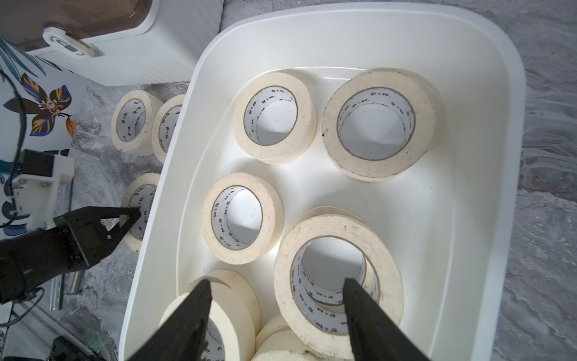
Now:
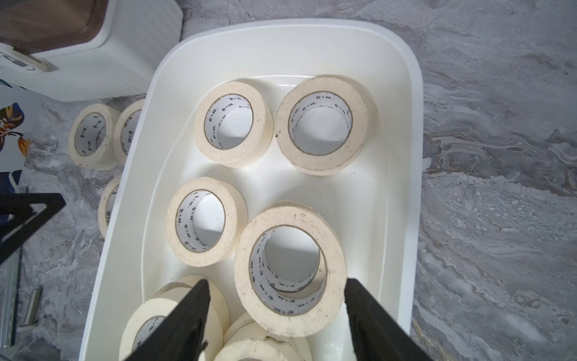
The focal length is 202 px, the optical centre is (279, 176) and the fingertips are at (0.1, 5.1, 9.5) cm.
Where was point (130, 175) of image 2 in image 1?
[171, 166]
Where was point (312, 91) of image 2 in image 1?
[367, 86]
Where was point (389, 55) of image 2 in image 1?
[478, 48]
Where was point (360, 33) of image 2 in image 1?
[441, 20]
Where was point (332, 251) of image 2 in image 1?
[387, 272]
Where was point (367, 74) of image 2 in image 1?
[440, 69]
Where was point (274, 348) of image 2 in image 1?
out of view
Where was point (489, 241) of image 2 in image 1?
[575, 278]
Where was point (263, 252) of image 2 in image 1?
[301, 258]
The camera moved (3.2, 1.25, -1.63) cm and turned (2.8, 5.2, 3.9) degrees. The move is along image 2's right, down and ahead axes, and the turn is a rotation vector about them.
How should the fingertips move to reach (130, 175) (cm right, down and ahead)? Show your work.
In image 1: (171, 166)
Lens distortion: small
Corrected for the turn = (171, 166) rotated by (-2.8, -5.2, -3.9) degrees = (146, 184)
Disparity in x = 146 − 130 = 16 px
Pixels from centre = 146 − 279 = -133 px
Depth = (focal length × move right − pixels from centre × move ahead) ÷ disparity = (202 × 3.2 − (-133) × (-1.63)) ÷ 16 = (646.4 − 216.79) ÷ 16 = 429.61 ÷ 16 = 26.9 cm
Right of the camera = (x − centre x) × depth ÷ focal length = (130 − 279) × 26.9 ÷ 202 = -19.8 cm
Down from the camera = (y − centre y) × depth ÷ focal length = (175 − 176) × 26.9 ÷ 202 = -0.1 cm
Offset = (right, down, depth) − fingertips = (-19.8, -0.1, 26.9) − (0.1, 5.1, 9.5) = (-19.9, -5.2, 17.4) cm
If I closed now, would that point be between the fingertips? no
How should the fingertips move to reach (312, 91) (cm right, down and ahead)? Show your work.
In image 1: (367, 86)
Lens distortion: small
Corrected for the turn = (367, 86) rotated by (-2.8, -5.2, -3.9) degrees = (339, 95)
Disparity in x = 339 − 312 = 27 px
Pixels from centre = 339 − 279 = 60 px
Depth = (focal length × move right − pixels from centre × move ahead) ÷ disparity = (202 × 3.2 − 60 × (-1.63)) ÷ 27 = (646.4 − (-97.8)) ÷ 27 = 744.2 ÷ 27 = 27.6 cm
Right of the camera ≈ 4.5 cm
Down from the camera ≈ -10.9 cm
Offset = (right, down, depth) − fingertips = (4.5, -10.9, 27.6) − (0.1, 5.1, 9.5) = (4.4, -16.0, 18.1) cm
If I closed now, would that point be between the fingertips? no
